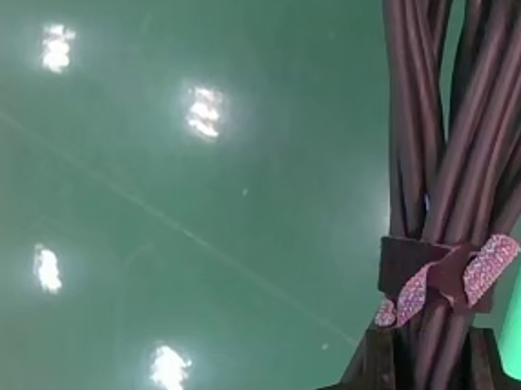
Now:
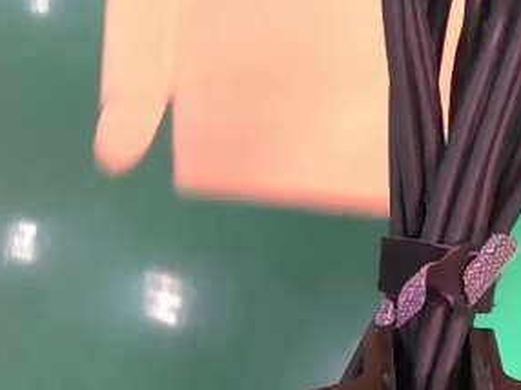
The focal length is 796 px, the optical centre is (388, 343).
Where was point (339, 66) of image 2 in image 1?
out of view
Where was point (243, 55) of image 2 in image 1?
out of view
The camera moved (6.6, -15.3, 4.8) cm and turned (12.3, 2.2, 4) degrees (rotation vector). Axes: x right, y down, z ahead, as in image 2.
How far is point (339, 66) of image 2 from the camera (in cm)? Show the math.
Match in image 1: out of view, so can't triangulate
Depth by eye ≈ 28.7 cm
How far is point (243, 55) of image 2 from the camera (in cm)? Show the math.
Match in image 1: out of view, so can't triangulate
Depth by eye ≈ 31.4 cm
